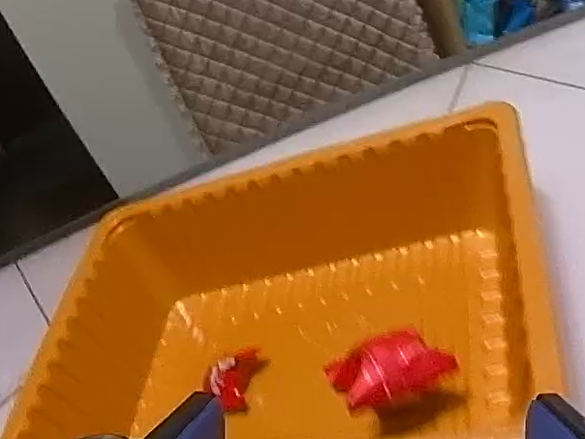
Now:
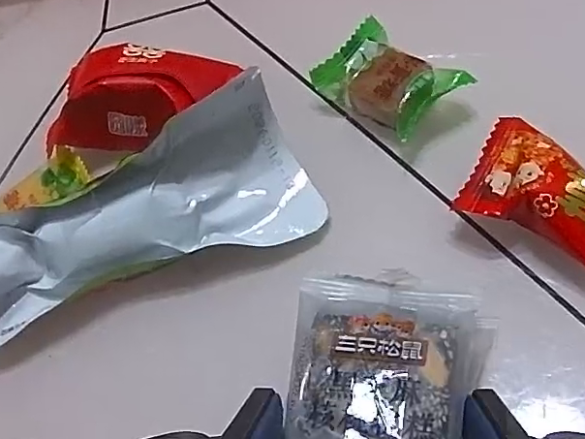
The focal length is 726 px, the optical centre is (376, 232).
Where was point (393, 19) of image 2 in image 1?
out of view
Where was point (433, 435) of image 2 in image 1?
out of view
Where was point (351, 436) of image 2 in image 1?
out of view
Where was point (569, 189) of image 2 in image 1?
out of view
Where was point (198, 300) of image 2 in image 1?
out of view
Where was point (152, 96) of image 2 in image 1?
out of view
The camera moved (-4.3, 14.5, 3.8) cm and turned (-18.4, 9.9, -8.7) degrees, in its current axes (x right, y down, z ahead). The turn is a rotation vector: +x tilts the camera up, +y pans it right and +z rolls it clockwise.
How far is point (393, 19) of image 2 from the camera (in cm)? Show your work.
In image 1: out of view, so can't triangulate
Depth ≈ 25.3 cm
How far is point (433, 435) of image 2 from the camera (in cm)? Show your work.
In image 1: out of view, so can't triangulate
Depth ≈ 13.6 cm
